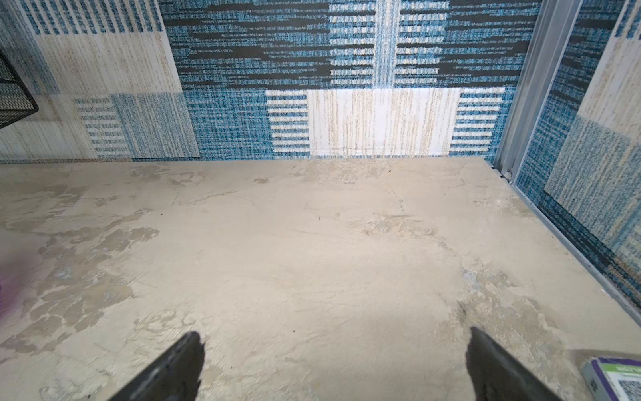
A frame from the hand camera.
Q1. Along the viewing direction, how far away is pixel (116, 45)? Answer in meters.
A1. 0.441 meters.

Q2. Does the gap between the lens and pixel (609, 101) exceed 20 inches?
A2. No.

